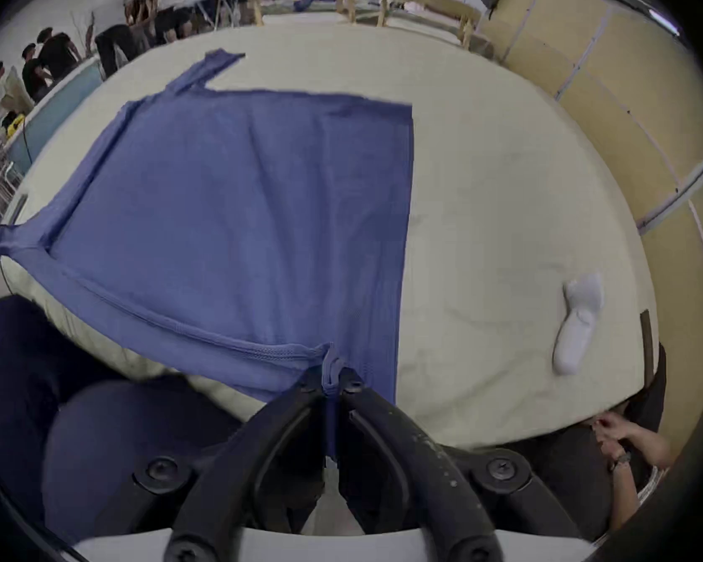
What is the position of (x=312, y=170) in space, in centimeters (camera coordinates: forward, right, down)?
(22.1, -3.8, -11.2)

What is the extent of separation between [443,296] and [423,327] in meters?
0.034

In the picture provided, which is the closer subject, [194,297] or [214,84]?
[194,297]

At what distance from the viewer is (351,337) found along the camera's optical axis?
0.174 meters

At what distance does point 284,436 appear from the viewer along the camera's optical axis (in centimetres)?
6.9

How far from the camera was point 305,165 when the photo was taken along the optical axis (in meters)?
0.222

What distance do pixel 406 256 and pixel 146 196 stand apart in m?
0.291

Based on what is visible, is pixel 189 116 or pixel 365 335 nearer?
pixel 365 335

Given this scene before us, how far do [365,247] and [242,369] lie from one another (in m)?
0.137

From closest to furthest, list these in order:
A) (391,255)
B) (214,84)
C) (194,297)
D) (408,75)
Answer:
(194,297)
(391,255)
(214,84)
(408,75)

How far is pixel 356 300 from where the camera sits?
18.4 centimetres

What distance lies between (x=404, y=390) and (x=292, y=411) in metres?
0.116

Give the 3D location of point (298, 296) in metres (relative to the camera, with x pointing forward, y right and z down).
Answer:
(0.174, -0.040, 0.011)

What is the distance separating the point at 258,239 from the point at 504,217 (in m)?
0.268

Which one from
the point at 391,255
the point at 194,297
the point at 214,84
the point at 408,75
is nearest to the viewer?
the point at 194,297

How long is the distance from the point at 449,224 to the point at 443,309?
8.9cm

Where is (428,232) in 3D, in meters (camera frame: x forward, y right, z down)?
(0.217, 0.074, -0.045)

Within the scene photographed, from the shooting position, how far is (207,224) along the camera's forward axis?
0.603ft

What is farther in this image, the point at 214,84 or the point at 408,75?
the point at 408,75

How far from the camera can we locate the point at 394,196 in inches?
8.88

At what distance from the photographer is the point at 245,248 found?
0.589ft

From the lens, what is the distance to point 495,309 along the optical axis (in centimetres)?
19.9

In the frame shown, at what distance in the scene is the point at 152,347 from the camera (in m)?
0.142
